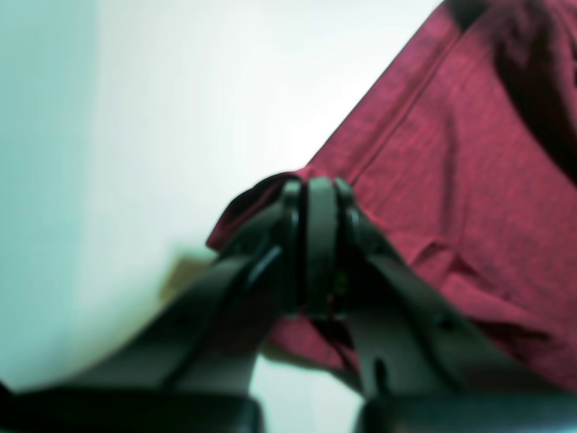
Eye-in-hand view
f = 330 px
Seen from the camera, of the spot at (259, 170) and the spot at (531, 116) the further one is the spot at (531, 116).
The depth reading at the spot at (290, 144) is 18 cm.
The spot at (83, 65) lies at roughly 17 cm from the camera.
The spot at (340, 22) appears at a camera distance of 20 cm.
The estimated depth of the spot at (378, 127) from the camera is 18 cm.
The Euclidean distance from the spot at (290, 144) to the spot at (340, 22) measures 9 cm.
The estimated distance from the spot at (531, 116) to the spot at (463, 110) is 5 cm.
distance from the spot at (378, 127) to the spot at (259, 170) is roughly 7 cm
